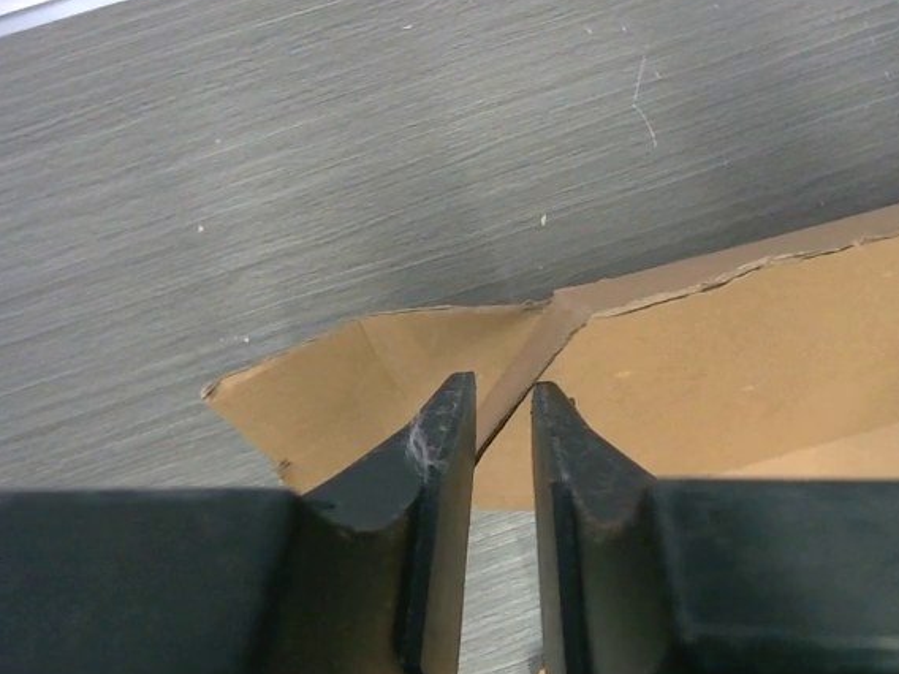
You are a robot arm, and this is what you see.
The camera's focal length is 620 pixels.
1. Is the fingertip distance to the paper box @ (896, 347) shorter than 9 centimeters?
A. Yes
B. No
B
